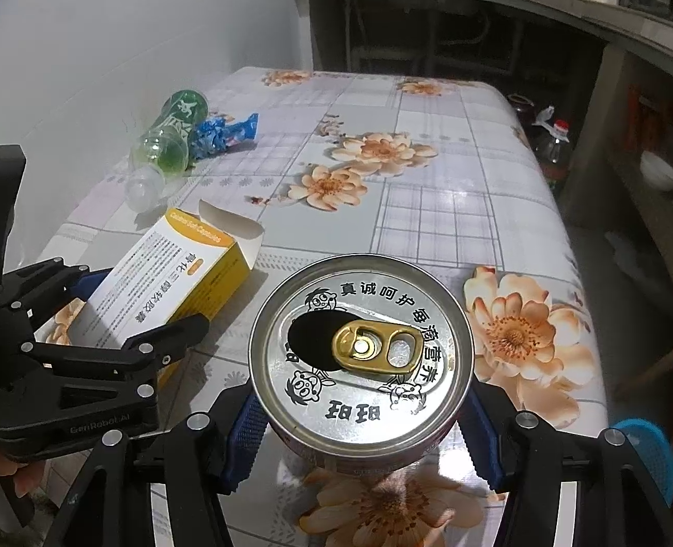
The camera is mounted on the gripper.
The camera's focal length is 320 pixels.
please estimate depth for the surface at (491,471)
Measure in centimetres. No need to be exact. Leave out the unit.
6
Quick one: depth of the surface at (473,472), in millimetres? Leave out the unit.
125
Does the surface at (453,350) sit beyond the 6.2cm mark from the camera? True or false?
True.
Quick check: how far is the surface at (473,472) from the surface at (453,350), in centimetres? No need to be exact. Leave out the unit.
9
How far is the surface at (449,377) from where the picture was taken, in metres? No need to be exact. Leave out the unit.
0.08
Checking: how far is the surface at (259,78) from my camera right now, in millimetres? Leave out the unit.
540
